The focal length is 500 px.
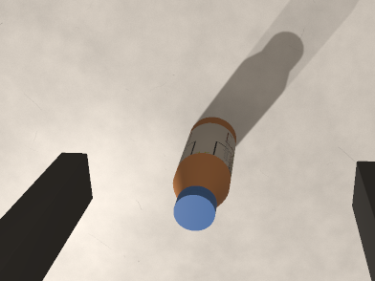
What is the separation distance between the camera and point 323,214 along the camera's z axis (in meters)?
0.501

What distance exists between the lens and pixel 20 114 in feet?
1.649

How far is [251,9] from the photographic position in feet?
1.404

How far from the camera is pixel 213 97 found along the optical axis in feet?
1.531

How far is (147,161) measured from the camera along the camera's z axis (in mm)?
504

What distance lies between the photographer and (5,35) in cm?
47.2

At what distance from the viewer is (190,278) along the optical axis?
556mm

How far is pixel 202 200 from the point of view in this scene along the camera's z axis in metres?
0.362
